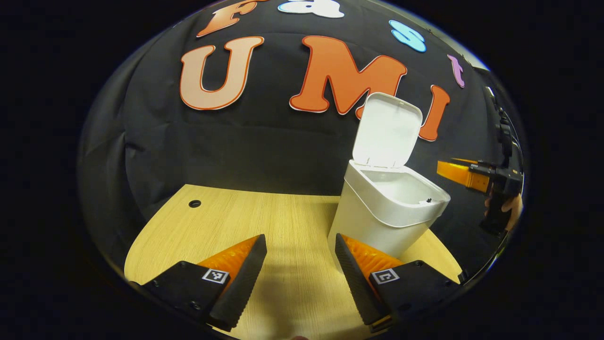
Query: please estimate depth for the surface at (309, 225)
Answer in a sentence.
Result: The camera sees the surface at (309, 225) at a depth of 19.6 in.
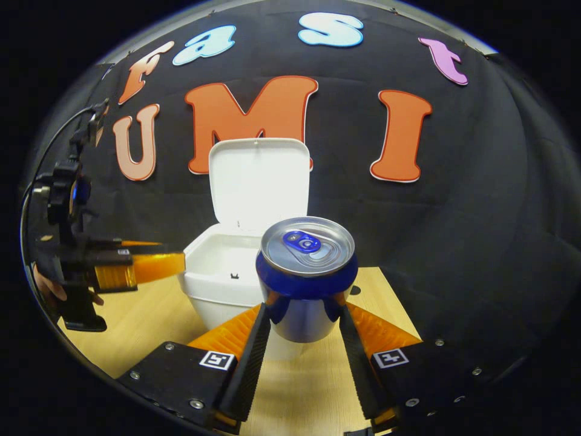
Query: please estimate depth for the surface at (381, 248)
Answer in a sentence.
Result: The camera sees the surface at (381, 248) at a depth of 23.1 in.
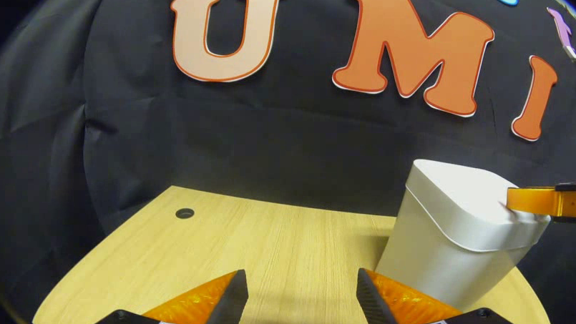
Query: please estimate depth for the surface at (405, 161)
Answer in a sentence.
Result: The camera sees the surface at (405, 161) at a depth of 20.5 in.
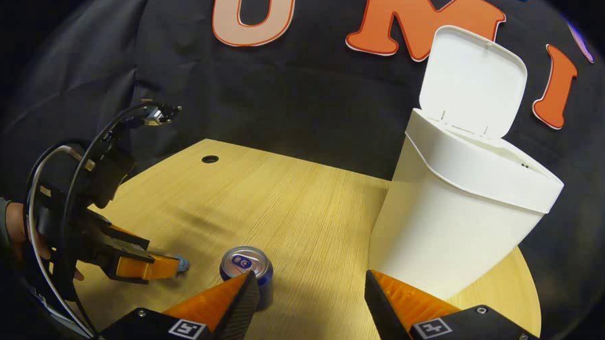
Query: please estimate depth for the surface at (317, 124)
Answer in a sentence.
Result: The camera sees the surface at (317, 124) at a depth of 22.6 in.
